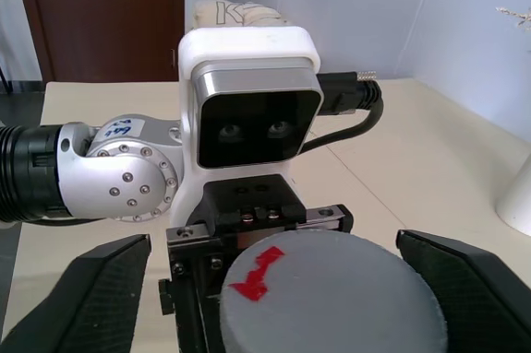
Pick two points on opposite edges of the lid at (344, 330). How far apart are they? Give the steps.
True span: about 4.4 cm
Edge pixels: (221, 330), (446, 330)
Span in pixels = 446 - 221 = 225 px
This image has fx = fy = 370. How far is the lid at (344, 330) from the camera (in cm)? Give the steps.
Depth = focal length * true span / span in pixels = 370 * 4.4 / 225 = 7.2 cm
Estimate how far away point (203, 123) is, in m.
0.117
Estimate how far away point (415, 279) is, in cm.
8.2
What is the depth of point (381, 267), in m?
0.086
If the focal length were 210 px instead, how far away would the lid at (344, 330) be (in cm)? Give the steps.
Depth = focal length * true span / span in pixels = 210 * 4.4 / 225 = 4.1 cm
